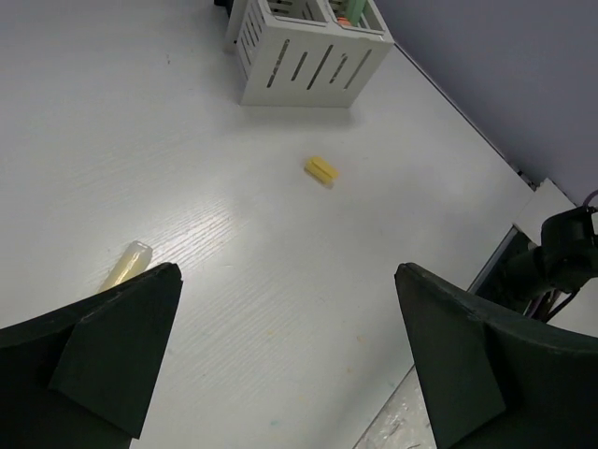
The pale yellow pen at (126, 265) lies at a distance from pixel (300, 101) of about 33.8cm.
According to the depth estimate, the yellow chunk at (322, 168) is 49.4cm from the camera.
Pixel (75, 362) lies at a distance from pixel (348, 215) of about 42.7cm.
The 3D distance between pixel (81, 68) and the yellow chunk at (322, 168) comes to 31.9cm.
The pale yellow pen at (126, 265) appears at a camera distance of 34.9cm.
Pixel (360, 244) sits 47.8cm from the camera.
